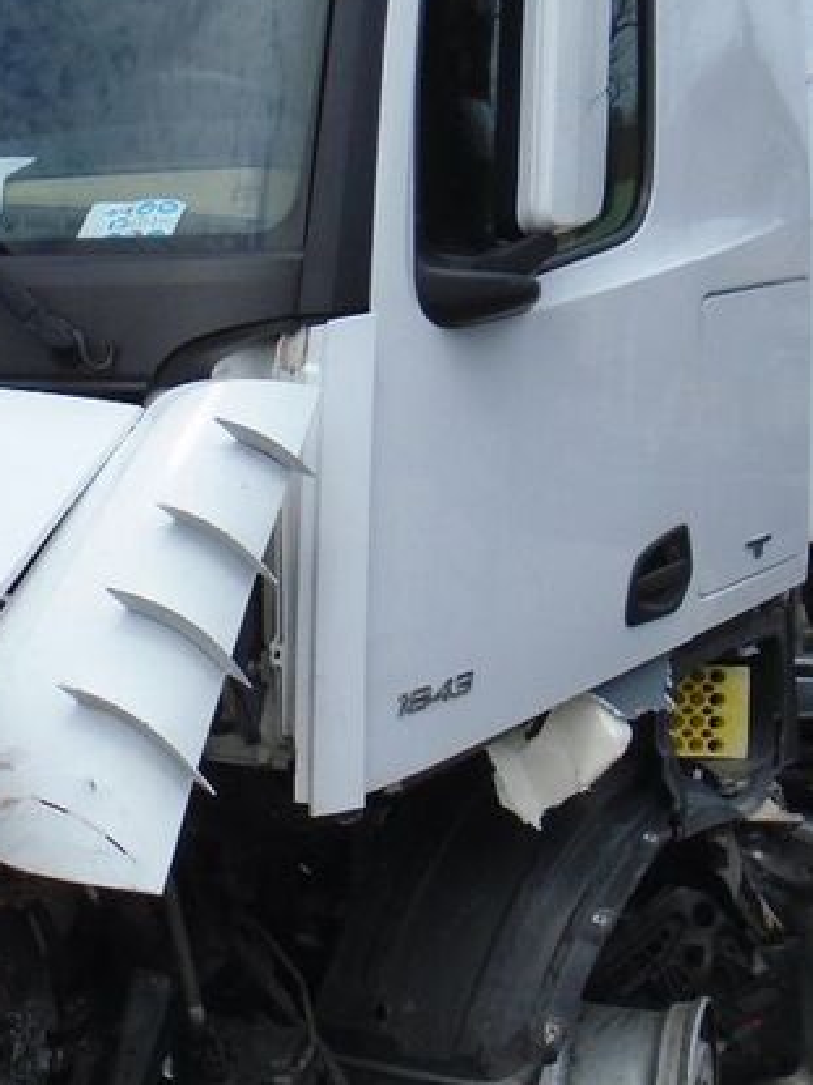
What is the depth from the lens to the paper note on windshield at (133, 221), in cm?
298.0
